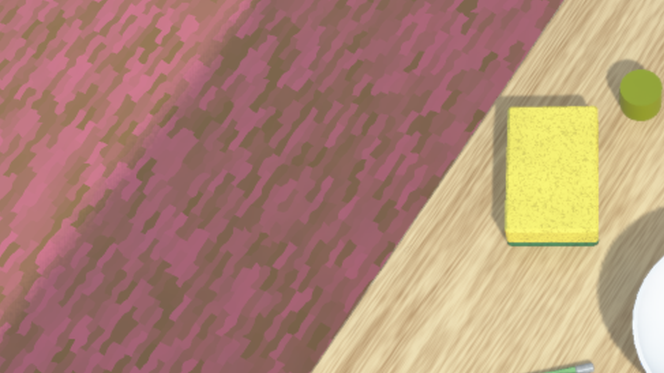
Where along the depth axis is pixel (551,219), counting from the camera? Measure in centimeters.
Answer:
Roughly 111.5 centimeters
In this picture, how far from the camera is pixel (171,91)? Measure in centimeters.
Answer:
Roughly 217.5 centimeters
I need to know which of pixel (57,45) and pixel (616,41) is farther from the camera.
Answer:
Pixel (57,45)
